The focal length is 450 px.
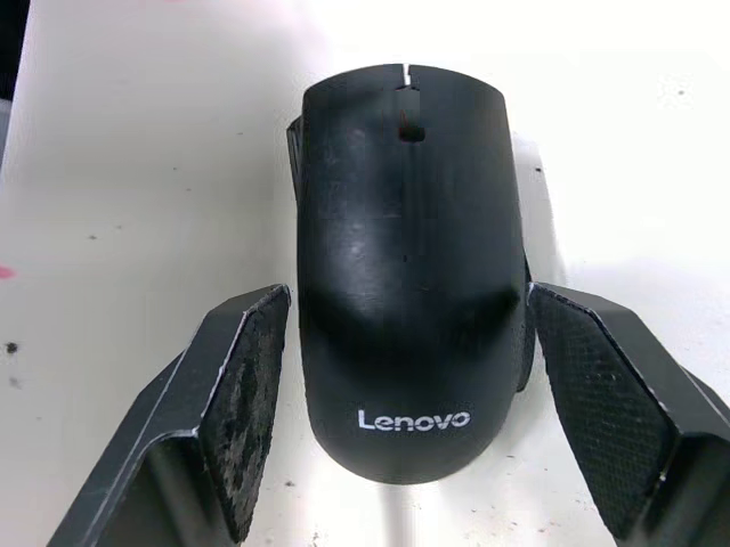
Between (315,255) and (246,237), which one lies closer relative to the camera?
(315,255)

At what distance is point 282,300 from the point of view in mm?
112

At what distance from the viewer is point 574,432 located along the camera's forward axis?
8.6 cm

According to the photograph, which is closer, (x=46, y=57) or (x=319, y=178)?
(x=319, y=178)

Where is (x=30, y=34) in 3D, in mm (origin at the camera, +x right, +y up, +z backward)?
(-114, 80, -152)

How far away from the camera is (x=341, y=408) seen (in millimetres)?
101

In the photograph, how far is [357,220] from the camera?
0.106 m

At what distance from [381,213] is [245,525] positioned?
68mm

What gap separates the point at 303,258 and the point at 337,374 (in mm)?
31

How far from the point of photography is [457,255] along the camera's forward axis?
10.2cm

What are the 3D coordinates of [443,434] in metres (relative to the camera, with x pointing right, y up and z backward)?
(0.018, -0.037, -0.099)

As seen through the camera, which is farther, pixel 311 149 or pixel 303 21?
pixel 303 21

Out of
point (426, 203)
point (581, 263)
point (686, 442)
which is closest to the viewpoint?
point (686, 442)

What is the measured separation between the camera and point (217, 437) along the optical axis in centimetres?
6.2

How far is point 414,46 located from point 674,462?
0.140m

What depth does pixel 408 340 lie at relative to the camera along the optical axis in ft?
0.319

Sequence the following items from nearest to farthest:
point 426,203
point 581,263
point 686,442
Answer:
point 686,442, point 426,203, point 581,263

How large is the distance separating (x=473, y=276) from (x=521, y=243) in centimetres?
2.4

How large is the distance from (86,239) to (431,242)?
105mm

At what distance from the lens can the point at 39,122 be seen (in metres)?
0.145

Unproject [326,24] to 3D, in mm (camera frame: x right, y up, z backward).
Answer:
(-13, 84, -154)

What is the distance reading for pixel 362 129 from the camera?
4.33 inches

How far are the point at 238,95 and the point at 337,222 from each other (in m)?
0.070
